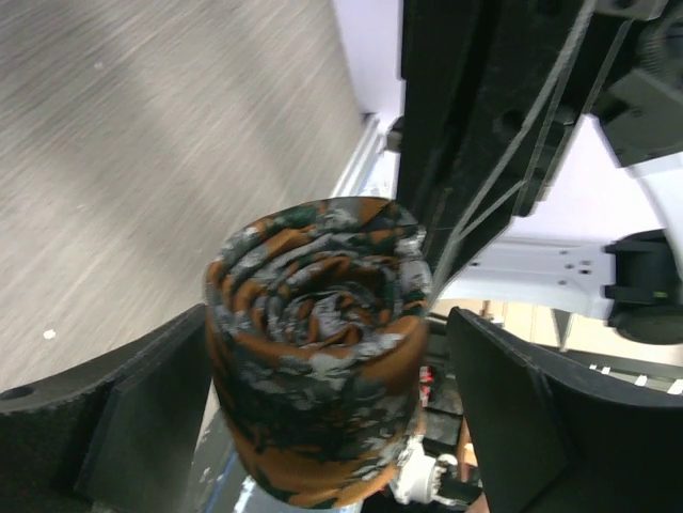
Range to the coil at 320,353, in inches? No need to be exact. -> 4 in, roughly.
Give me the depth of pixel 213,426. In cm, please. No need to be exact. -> Approximately 40 cm.
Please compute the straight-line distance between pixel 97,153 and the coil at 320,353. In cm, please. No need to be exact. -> Around 25 cm, point to point.
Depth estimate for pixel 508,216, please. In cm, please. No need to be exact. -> It's about 18 cm away.
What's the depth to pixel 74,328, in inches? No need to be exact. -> 11 in from the camera.
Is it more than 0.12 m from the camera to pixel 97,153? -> Yes
